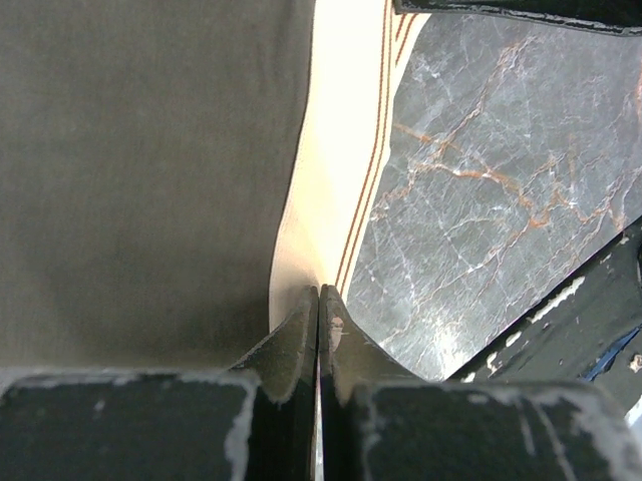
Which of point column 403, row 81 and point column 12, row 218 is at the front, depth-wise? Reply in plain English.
In the depth comparison of point column 403, row 81 and point column 12, row 218, the closer one is point column 12, row 218.
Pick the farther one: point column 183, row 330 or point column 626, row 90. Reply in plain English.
Comparing how far point column 183, row 330 and point column 626, row 90 are from the camera, the farther is point column 626, row 90.
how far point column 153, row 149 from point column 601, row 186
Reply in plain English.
The actual distance between point column 153, row 149 and point column 601, row 186 is close to 9.1 inches.
